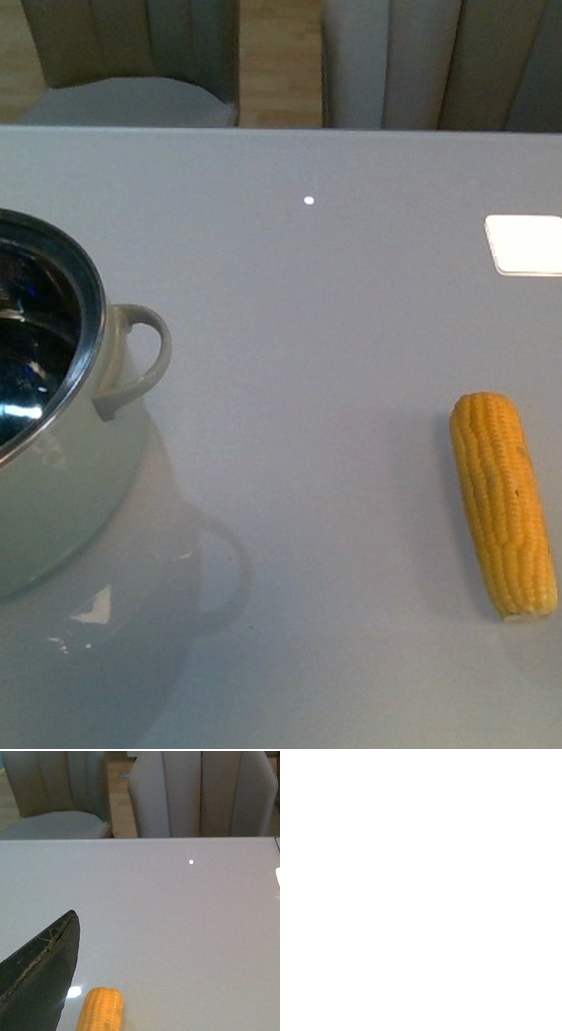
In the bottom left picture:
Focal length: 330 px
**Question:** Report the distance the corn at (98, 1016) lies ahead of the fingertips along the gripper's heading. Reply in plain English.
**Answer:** Measured along the approach axis, the fingertips are short of the corn at (98, 1016) by 0.158m.

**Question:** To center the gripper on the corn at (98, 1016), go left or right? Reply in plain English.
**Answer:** To grasp the corn at (98, 1016), the jaws have to slide left.

